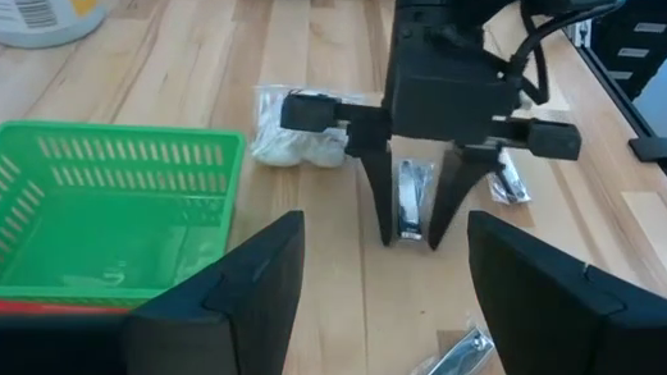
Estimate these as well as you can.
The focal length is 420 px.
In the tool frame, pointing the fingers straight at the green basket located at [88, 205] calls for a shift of 19.5 cm left and 7.6 cm down.
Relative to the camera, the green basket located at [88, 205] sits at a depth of 28.6 cm.
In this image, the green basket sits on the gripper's left.
